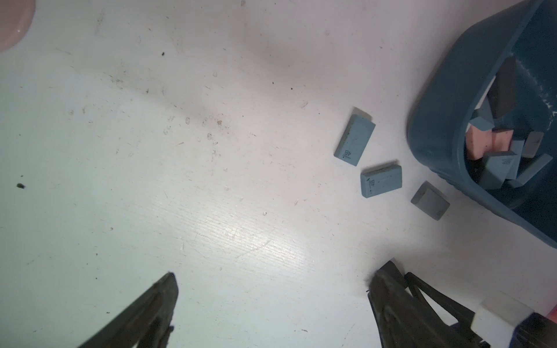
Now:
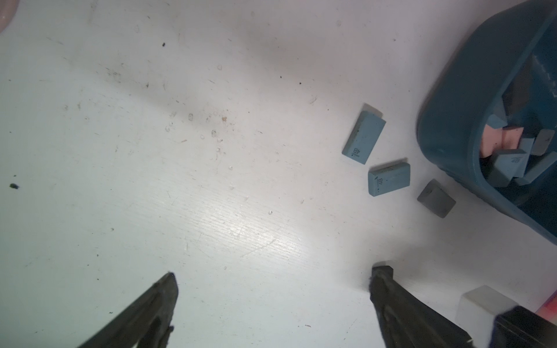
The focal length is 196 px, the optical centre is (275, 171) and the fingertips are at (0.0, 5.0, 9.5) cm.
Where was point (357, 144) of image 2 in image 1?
[347, 146]
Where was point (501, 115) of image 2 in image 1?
[488, 117]
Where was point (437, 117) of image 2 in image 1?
[424, 119]
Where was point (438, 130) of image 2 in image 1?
[426, 131]
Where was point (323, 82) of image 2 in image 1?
[314, 87]
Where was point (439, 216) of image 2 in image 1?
[434, 219]
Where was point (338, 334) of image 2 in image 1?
[335, 340]
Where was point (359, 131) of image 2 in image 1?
[350, 134]
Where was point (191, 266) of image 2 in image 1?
[187, 267]
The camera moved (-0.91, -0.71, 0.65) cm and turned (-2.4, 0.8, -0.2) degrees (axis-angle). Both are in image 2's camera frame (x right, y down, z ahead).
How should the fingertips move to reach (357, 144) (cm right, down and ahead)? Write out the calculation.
In image 1: (347, 146)
Lens distortion: small, but non-square pixels can throw off triangulation
Estimated depth: about 19.1 cm
Right of the camera = (x - centre x) * depth / focal length = (357 - 275) * 19.1 / 196 = 8.0 cm
Down from the camera = (y - centre y) * depth / focal length = (144 - 171) * 19.1 / 196 = -2.6 cm
Offset = (right, down, depth) - fingertips = (8.0, -2.6, 19.1) - (0.0, 5.0, 9.5) = (8.0, -7.6, 9.6) cm
Between the fingers? no
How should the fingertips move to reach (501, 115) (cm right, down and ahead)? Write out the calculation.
In image 1: (488, 117)
Lens distortion: small
Corrected for the turn = (488, 117) rotated by (2.4, -0.8, 0.2) degrees = (485, 110)
Disparity in x = 485 - 501 = -16 px
Pixels from centre = 485 - 275 = 210 px
Depth = (focal length * move right - pixels from centre * move ahead) / disparity = (196 * (-0.91) - 210 * 0.65) / (-16) = (-178.36 - 136.5) / (-16) = -314.86 / (-16) = 19.7 cm
Right of the camera: about 22.9 cm
Down from the camera: about -5.3 cm
Offset = (right, down, depth) - fingertips = (22.9, -5.3, 19.7) - (0.0, 5.0, 9.5) = (22.9, -10.3, 10.2) cm
Between the fingers? no
